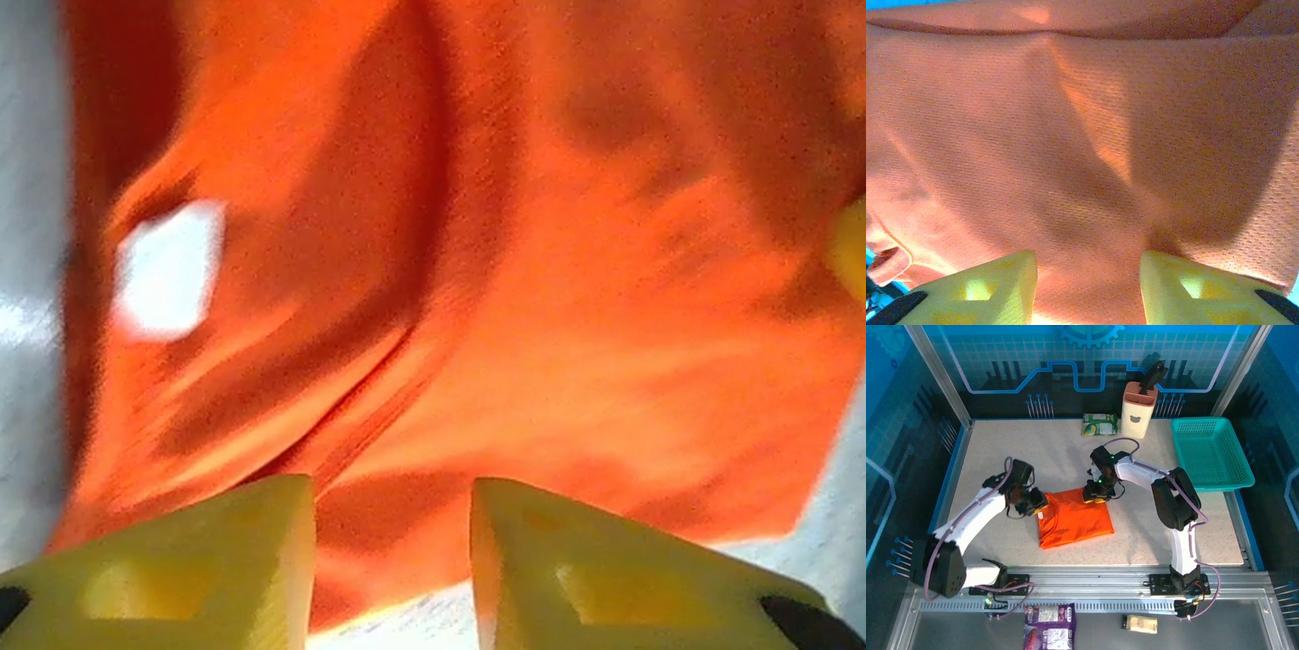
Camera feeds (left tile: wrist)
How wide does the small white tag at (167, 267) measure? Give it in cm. The small white tag at (167, 267) is roughly 1.9 cm across.
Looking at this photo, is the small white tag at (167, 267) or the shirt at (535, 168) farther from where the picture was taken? Comparing the small white tag at (167, 267) with the shirt at (535, 168), the object at greater depth is the shirt.
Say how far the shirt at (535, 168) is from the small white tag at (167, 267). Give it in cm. As the crow flies, the shirt at (535, 168) to the small white tag at (167, 267) is 7.9 cm.
